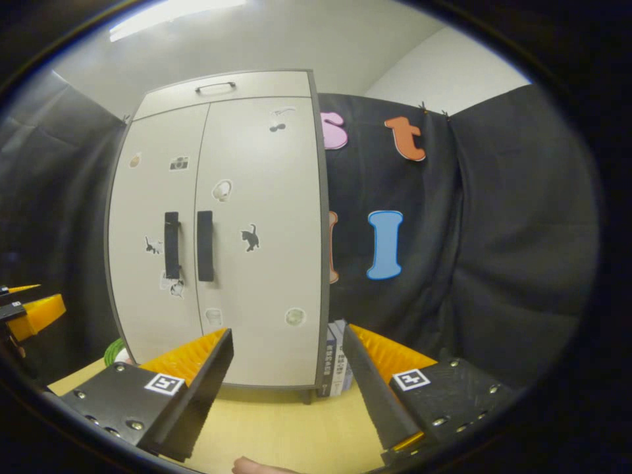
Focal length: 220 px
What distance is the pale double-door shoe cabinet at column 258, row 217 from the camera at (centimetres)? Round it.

39 centimeters

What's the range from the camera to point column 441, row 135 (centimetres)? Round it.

83 centimeters

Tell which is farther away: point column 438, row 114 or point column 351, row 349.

Point column 438, row 114

